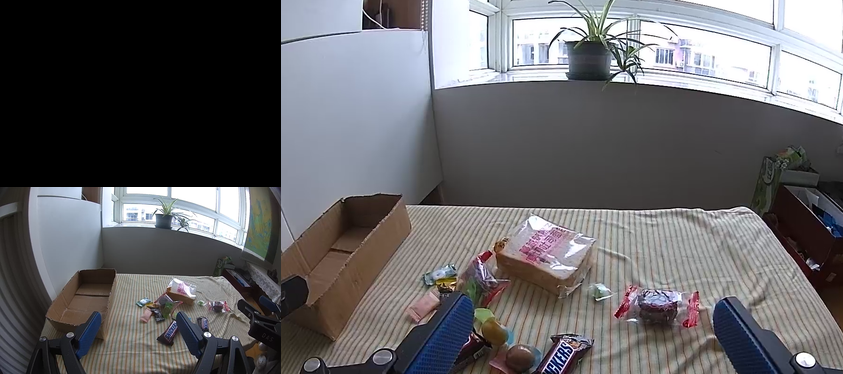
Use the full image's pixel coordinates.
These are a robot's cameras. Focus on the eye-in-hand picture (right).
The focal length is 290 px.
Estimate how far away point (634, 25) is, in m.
1.28
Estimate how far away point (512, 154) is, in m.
0.86
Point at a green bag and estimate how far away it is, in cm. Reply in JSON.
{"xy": [776, 175], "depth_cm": 78.2}
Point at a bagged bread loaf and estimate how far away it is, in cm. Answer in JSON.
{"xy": [545, 257], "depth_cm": 32.9}
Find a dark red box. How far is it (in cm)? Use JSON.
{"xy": [820, 242], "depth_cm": 57.6}
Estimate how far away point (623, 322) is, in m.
0.29
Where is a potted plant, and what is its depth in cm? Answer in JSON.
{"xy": [590, 53], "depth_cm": 71.9}
